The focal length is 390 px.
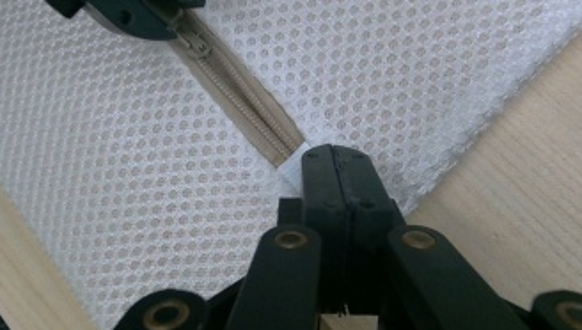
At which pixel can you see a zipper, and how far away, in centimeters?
(240, 107), 11.9 centimeters

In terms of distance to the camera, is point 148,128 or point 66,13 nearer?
point 66,13

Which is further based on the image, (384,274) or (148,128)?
(148,128)

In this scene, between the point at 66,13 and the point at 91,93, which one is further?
the point at 91,93

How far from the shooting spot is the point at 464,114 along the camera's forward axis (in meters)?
0.11

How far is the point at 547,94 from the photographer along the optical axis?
0.10m

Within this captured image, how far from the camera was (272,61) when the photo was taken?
118mm

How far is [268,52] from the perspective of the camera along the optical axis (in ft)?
0.39

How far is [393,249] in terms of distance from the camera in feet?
0.21

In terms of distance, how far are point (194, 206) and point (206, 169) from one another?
0.040 ft

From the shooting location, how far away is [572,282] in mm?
101

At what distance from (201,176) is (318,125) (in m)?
0.04

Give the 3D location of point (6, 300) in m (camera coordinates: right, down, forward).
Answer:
(-0.095, 0.045, 0.131)

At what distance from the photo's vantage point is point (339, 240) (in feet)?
0.23

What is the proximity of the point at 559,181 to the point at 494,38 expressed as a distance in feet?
0.14

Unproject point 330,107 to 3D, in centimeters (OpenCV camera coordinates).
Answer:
(1.2, -1.7, 11.4)

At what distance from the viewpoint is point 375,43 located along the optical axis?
0.11 m

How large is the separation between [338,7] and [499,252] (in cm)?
8.4
